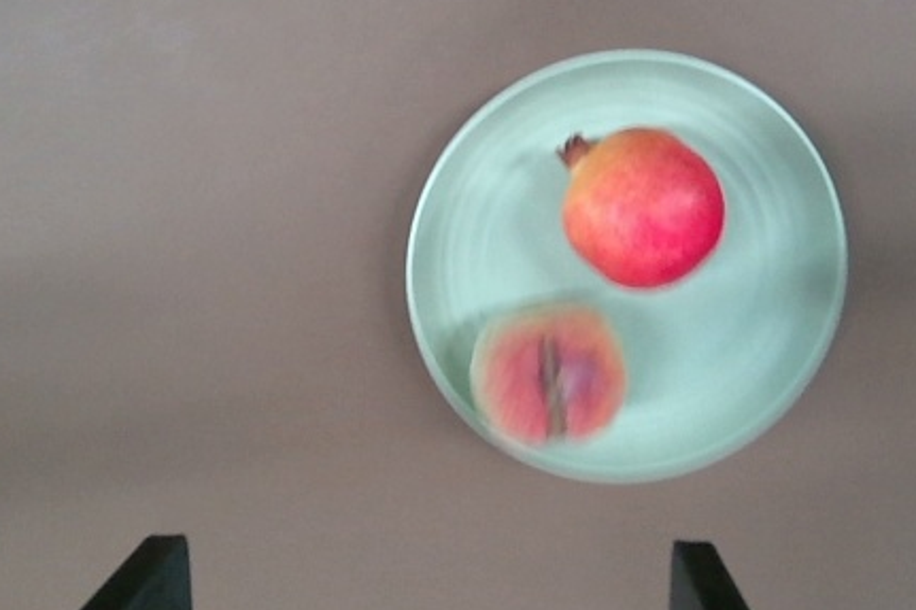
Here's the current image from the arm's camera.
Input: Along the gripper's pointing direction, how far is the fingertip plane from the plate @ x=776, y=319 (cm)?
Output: 27.7 centimetres.
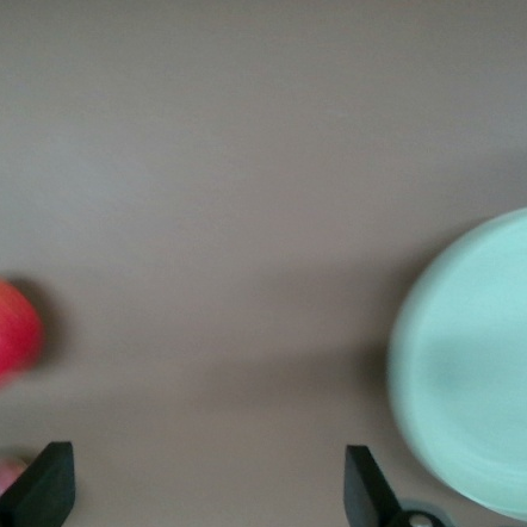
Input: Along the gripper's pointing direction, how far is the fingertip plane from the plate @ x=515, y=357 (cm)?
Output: 16.0 centimetres.
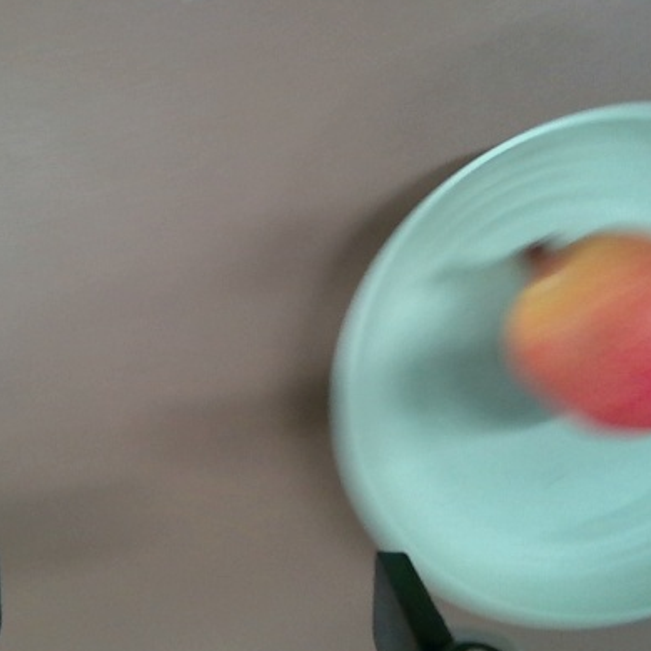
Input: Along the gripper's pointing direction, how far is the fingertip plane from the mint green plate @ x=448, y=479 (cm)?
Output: 12.8 centimetres.
